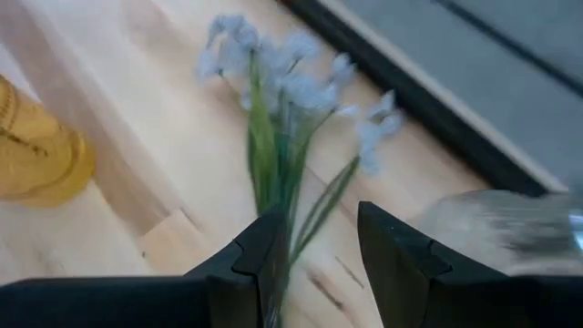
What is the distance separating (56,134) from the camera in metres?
0.19

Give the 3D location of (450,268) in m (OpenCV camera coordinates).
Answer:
(0.032, 0.021, 0.059)

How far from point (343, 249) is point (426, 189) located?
0.257ft

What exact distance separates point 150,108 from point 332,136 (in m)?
0.15

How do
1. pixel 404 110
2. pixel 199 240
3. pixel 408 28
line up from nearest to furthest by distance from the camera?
pixel 199 240
pixel 404 110
pixel 408 28

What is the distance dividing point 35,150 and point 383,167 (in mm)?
232

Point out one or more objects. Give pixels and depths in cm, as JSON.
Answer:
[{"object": "loose white spray", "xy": [282, 100], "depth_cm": 22.2}]

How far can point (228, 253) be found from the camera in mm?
66

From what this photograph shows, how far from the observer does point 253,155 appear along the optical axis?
0.22 m

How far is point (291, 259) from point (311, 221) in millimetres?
29

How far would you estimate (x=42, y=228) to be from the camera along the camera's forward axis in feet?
0.68

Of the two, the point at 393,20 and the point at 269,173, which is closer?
the point at 269,173

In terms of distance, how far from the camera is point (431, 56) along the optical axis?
28.4 cm

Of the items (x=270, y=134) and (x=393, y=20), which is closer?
(x=270, y=134)

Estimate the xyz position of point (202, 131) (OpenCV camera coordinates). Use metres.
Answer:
(-0.076, -0.028, 0.239)

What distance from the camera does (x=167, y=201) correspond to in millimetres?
216

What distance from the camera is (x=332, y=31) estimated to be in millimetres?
264

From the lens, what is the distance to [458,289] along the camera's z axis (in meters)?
0.05
